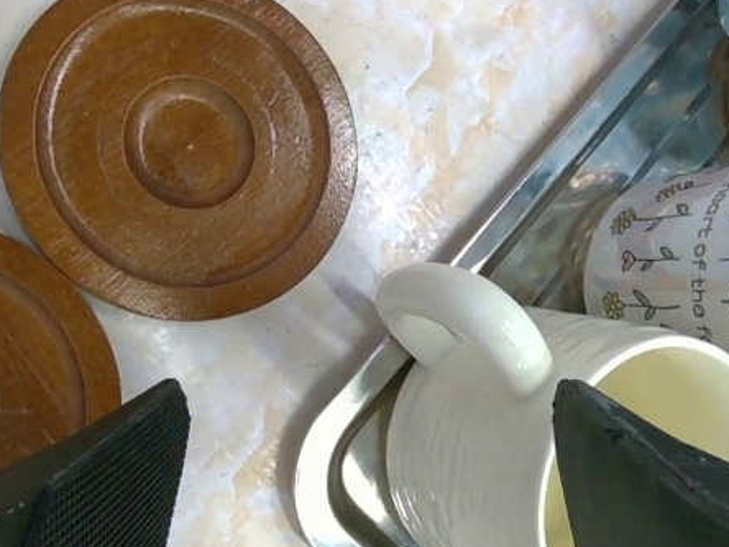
When the cream mug at x=472, y=447 and the silver tray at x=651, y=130 are compared by distance to the fingertips, the closer is the cream mug.
